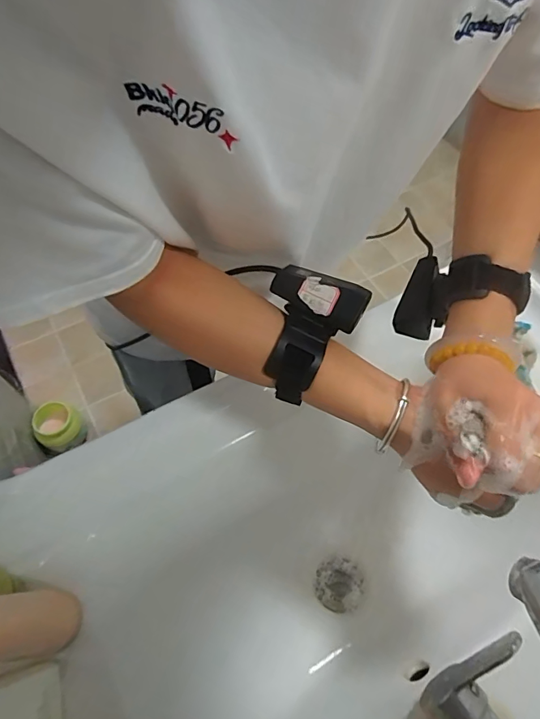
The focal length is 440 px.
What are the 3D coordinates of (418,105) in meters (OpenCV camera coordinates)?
(0.092, -0.159, 0.276)

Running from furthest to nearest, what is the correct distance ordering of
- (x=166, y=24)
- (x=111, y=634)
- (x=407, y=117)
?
(x=111, y=634) > (x=407, y=117) > (x=166, y=24)

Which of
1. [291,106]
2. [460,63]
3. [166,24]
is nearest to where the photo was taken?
[166,24]

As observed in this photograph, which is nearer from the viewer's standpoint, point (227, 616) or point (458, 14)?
point (458, 14)

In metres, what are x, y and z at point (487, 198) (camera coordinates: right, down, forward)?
(0.170, -0.126, 0.346)

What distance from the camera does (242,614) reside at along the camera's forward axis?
1.590 ft

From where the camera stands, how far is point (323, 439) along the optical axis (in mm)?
543

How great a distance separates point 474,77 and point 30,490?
49.2 cm

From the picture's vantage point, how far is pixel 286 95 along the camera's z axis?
0.710ft

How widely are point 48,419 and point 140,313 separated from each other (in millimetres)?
1065

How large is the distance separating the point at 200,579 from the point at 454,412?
1.118 ft

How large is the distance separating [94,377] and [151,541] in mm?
1038

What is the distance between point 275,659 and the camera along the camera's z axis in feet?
1.554

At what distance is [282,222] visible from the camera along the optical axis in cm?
28.6

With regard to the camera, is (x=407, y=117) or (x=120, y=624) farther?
(x=120, y=624)

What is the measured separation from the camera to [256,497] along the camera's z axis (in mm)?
514

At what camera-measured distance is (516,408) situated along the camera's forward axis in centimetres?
26.3

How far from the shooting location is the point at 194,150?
234 mm

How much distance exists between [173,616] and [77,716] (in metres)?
0.109

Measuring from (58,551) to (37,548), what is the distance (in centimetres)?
1.9

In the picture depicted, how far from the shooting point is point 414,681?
411mm

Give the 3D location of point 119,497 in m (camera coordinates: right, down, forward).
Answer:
(-0.154, 0.142, 0.453)

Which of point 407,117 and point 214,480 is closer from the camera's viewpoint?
point 407,117
